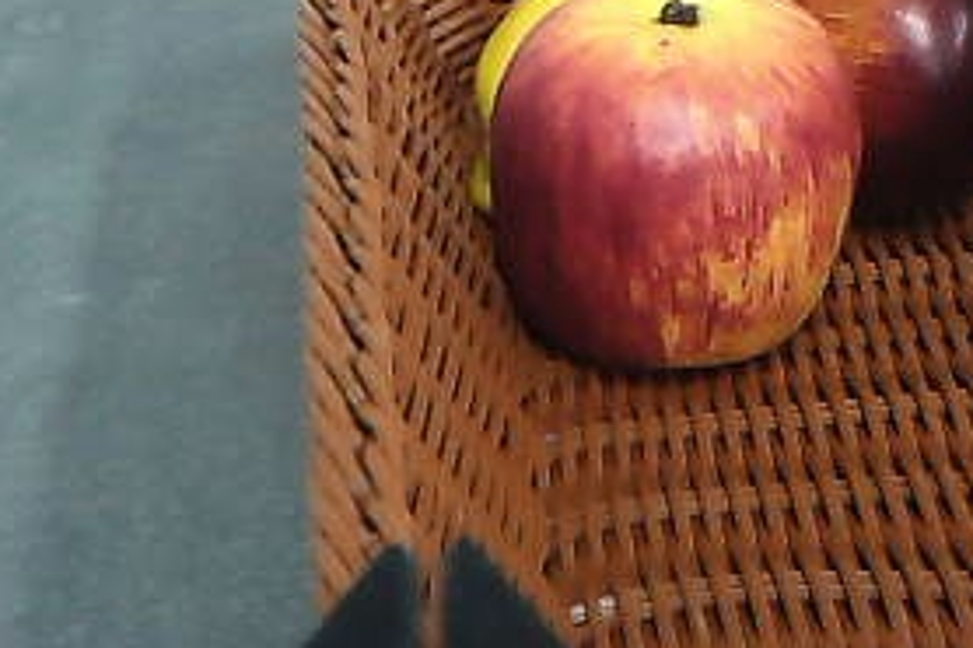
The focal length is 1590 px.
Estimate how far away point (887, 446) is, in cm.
29.1
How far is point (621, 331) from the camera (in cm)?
29.6
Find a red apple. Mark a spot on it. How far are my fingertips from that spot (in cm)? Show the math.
Where the fingertips would meet: pixel (445, 591), depth ≈ 12.3 cm
Red apple: pixel (673, 120), depth ≈ 27.4 cm
Ahead = object depth − fingertip depth = 27.4 − 12.3 = 15.1 cm
Right of the fingertips ≈ 4.1 cm
Down from the fingertips ≈ -4.5 cm
Distance = √(ahead² + right² + down²) = √(15.1² + 4.1² + (-4.5)²) = 16.3 cm
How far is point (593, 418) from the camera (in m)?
0.303
